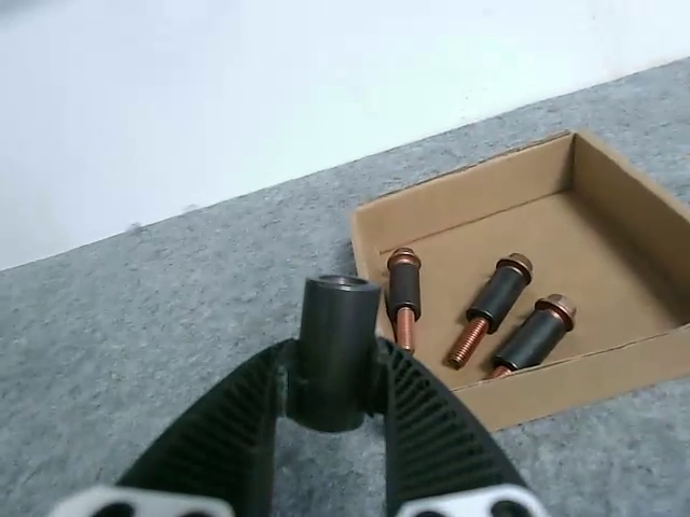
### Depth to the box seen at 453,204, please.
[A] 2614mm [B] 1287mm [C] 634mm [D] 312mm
[D]

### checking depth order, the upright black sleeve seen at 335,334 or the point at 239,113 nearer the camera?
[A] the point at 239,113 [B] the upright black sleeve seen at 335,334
[B]

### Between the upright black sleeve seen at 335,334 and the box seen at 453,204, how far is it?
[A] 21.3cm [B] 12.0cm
[A]

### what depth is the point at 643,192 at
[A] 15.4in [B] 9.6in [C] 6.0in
[B]

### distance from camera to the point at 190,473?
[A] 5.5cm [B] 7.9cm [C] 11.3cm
[B]

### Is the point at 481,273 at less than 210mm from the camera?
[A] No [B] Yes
[A]

